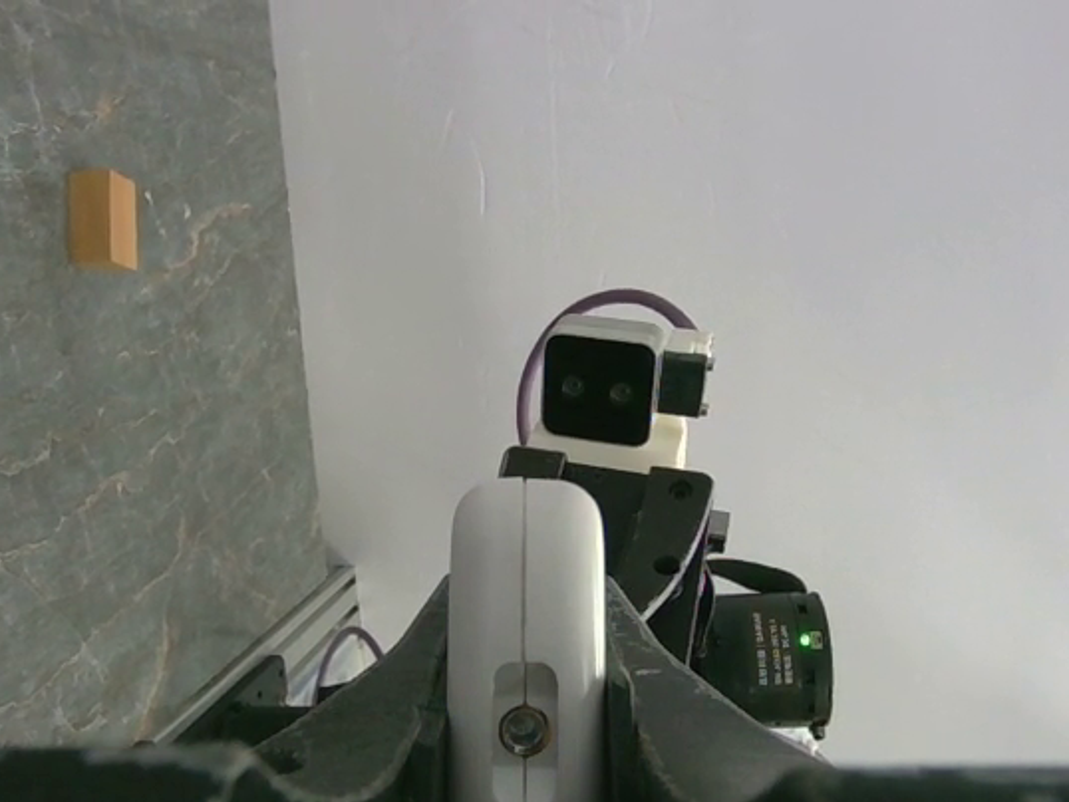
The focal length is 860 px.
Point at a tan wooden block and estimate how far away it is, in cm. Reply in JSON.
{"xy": [102, 217], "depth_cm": 45.8}
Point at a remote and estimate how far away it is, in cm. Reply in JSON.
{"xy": [527, 596], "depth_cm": 9.7}
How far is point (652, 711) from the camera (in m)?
0.092
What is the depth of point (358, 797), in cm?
6.2
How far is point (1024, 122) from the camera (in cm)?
74.6
